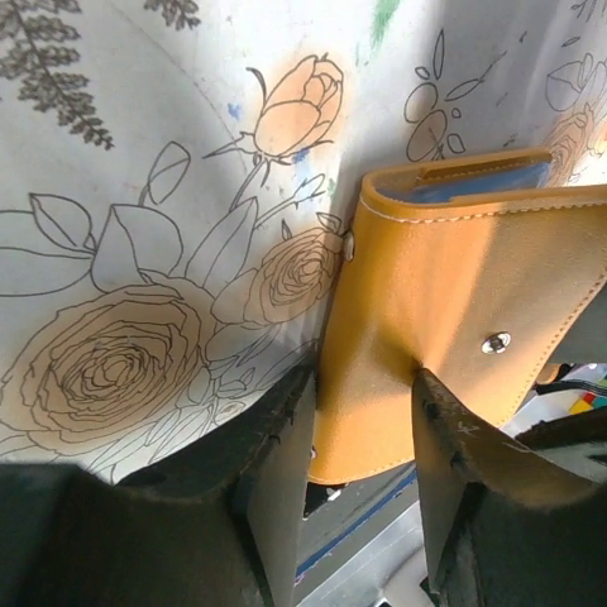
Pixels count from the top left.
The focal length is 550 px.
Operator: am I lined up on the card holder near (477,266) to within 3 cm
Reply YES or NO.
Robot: NO.
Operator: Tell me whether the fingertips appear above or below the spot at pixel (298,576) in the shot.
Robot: Above.
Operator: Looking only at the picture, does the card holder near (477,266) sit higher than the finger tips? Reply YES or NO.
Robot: YES.
